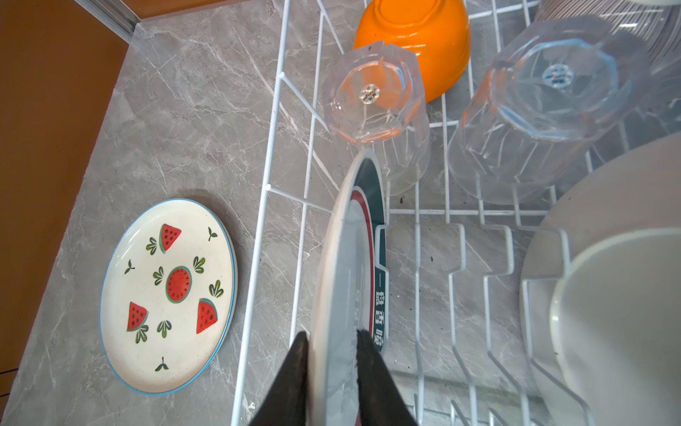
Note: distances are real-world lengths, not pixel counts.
The spot at pixel (308, 380) and the spot at pixel (143, 388) sit about 31.1 cm from each other.
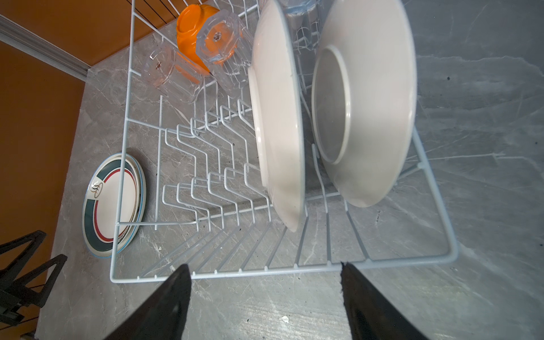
The spot at pixel (333, 48) and the spot at pixel (396, 163) sit about 9.4 cm from each other.
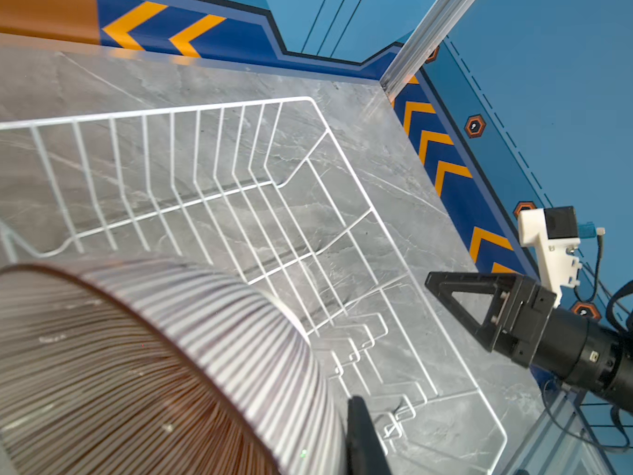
The spot at pixel (256, 358) and the spot at pixel (444, 96) sit about 76.0 cm from each other.
